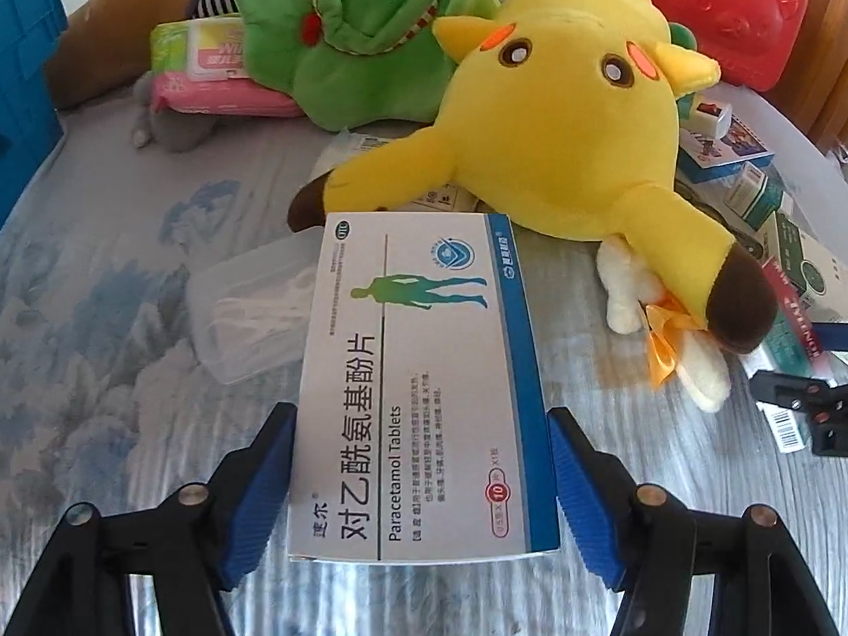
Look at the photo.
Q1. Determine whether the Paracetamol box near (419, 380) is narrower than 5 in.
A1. yes

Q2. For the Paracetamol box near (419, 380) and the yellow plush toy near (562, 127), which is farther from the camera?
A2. the yellow plush toy

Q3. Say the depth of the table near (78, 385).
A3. 0.201 m

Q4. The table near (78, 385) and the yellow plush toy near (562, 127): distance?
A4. 0.320 m

